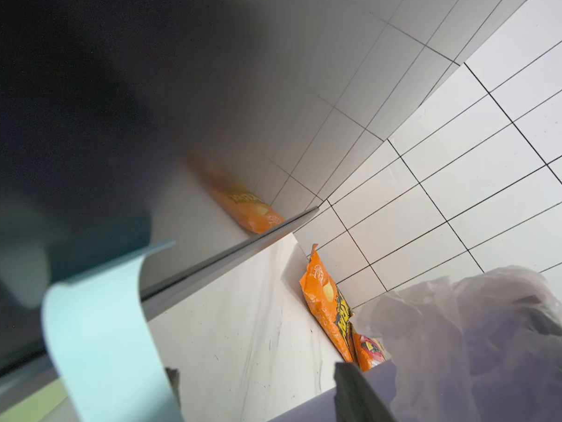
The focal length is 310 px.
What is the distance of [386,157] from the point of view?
0.638m

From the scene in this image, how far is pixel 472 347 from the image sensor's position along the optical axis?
138 millimetres

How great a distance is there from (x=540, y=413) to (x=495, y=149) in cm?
55.9

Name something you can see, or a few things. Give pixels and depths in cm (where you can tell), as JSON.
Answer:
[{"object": "curled note", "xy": [113, 354]}, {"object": "yellow-green slip", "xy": [27, 417], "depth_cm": 19.0}]

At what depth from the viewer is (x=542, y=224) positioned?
57.5cm

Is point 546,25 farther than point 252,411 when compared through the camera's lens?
Yes

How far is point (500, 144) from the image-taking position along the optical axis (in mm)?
575

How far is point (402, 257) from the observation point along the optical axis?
0.662m

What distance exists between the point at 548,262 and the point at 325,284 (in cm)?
36.0

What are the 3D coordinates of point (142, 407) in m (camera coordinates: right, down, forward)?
(-0.032, 0.042, 0.069)

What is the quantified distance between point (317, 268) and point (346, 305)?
0.113 meters

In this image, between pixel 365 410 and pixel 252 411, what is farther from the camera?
pixel 252 411

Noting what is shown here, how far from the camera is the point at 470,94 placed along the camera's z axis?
0.576 meters

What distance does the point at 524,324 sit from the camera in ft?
0.451

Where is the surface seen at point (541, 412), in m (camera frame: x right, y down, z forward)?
(0.085, 0.062, 0.118)

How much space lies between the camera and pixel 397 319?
16.2 centimetres

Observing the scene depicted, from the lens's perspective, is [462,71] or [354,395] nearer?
[354,395]

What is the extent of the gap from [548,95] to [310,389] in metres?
0.558
